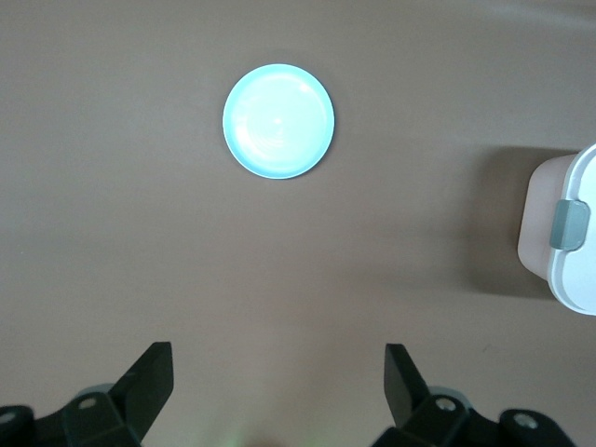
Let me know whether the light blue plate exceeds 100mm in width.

yes

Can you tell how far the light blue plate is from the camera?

about 606mm

